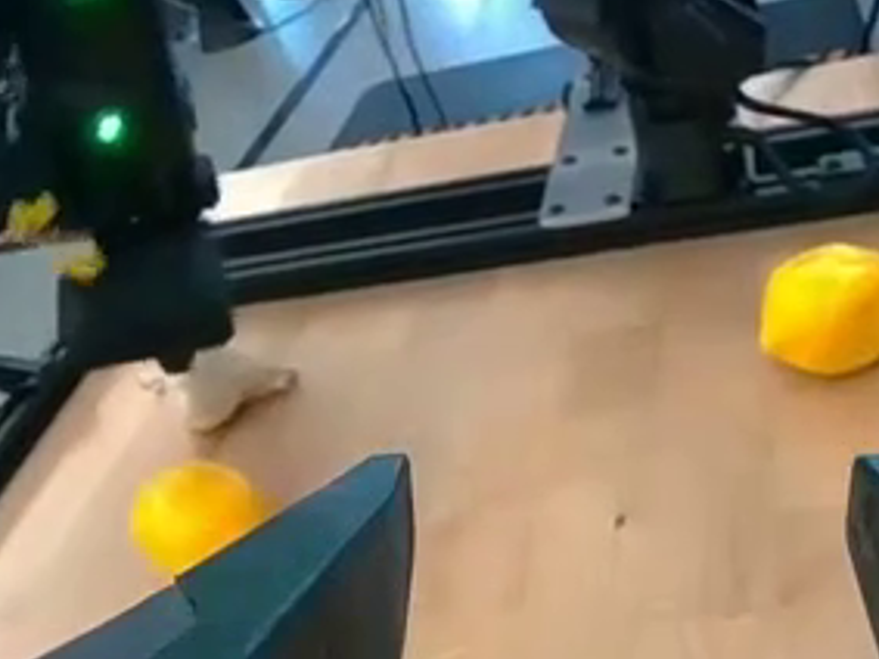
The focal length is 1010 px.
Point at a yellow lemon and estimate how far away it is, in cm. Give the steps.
Location: (837, 293)
Endpoints: (833, 244), (833, 374)
Span in pixels = 374 - 244 = 130 px
Real span ≈ 5.3 cm
Depth = focal length · real span / span in pixels = 1010 · 5.3 / 130 = 41.2 cm
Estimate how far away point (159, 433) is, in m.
0.524
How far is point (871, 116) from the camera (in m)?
0.539
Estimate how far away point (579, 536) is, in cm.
39.4
